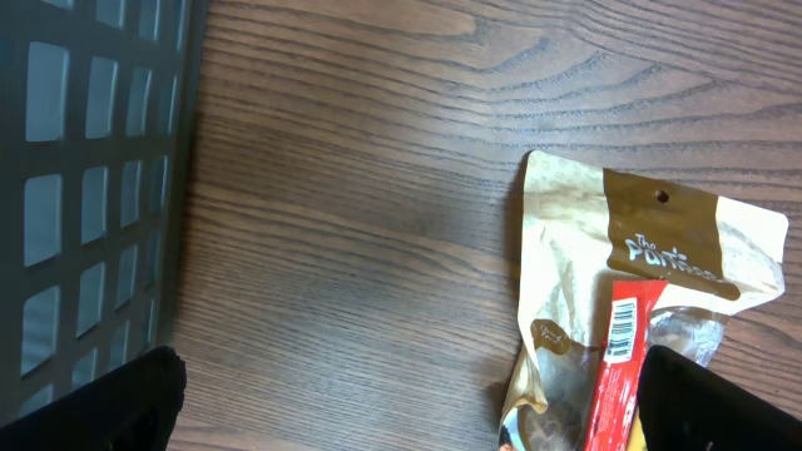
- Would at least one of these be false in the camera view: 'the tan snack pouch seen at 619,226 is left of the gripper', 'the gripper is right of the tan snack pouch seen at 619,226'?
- yes
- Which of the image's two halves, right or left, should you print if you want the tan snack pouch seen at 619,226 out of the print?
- left
